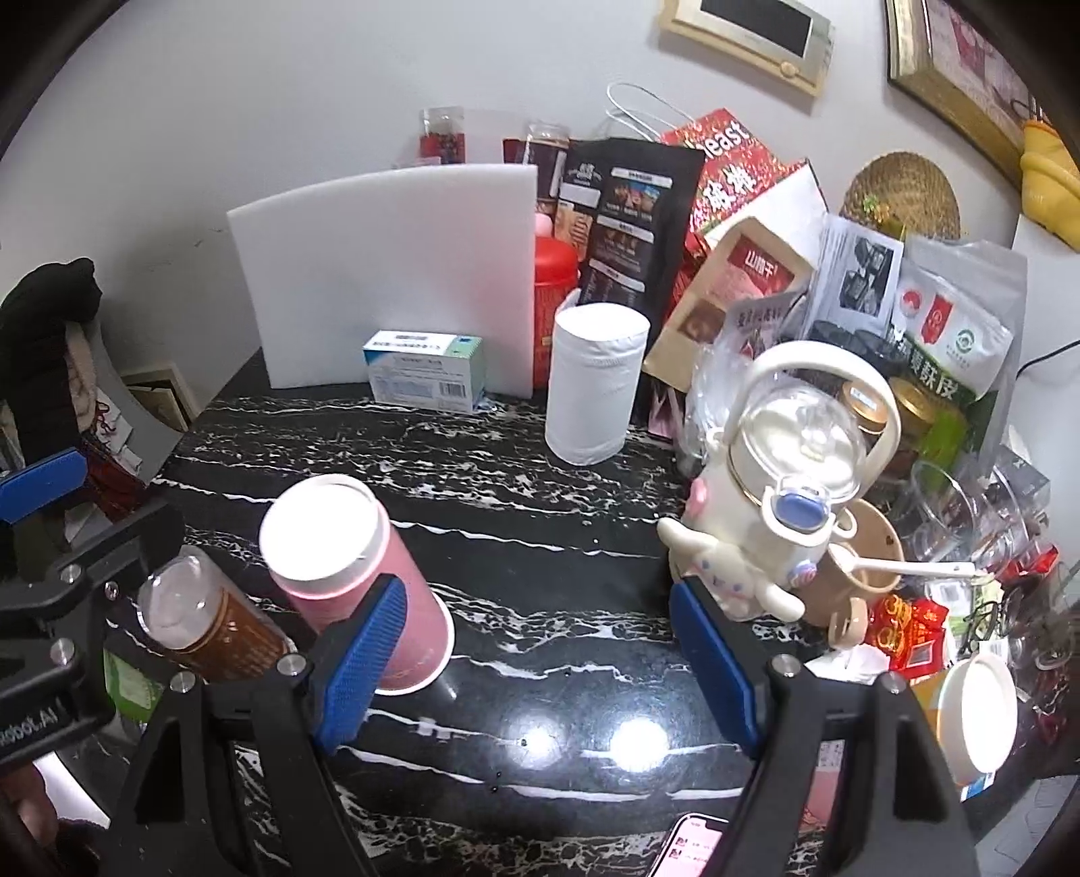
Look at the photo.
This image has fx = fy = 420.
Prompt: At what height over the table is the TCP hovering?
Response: 16.6cm

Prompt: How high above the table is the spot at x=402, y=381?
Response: 3.6cm

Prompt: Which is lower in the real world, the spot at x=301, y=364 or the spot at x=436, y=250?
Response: the spot at x=301, y=364

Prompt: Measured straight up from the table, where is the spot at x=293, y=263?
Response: 17.1cm

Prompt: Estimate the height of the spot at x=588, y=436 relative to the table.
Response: 3.5cm

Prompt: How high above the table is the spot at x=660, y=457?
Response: 0.0cm

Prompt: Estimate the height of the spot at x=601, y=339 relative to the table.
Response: 13.4cm

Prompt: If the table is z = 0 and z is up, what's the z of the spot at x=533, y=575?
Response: 0.0cm

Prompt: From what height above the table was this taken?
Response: 28.4cm

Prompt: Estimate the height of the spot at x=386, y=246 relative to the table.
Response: 17.8cm

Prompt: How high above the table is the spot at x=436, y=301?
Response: 11.4cm

